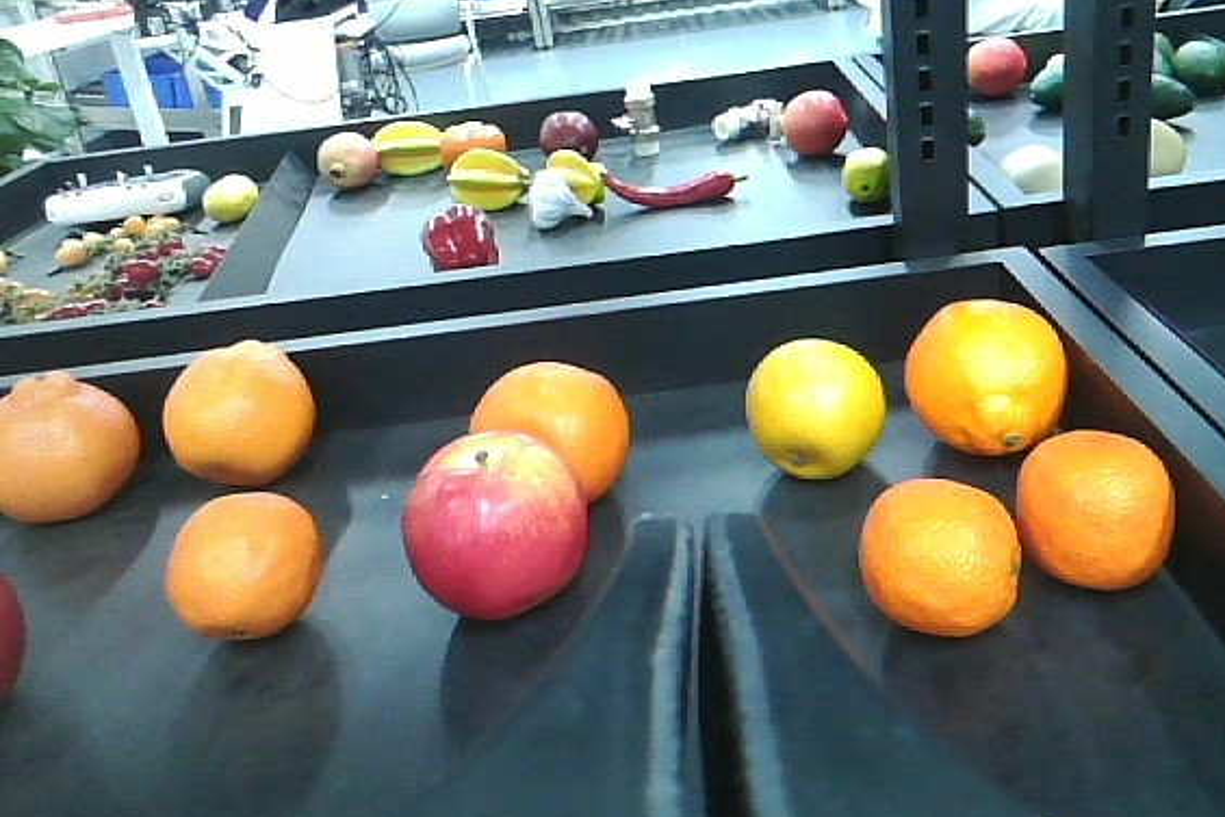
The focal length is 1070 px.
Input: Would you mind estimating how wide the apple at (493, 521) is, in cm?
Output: 9.3 cm.
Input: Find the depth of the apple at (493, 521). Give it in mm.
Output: 530 mm.
